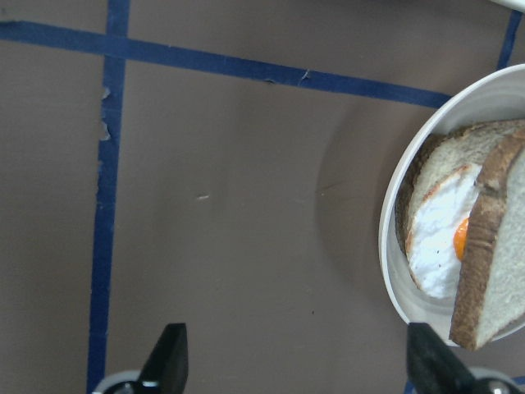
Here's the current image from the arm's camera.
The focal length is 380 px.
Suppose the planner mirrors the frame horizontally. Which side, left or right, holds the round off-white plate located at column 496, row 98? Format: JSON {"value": "left"}
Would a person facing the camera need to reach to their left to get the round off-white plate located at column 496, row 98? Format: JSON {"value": "yes"}
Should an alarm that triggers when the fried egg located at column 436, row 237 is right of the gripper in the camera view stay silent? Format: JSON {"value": "no"}
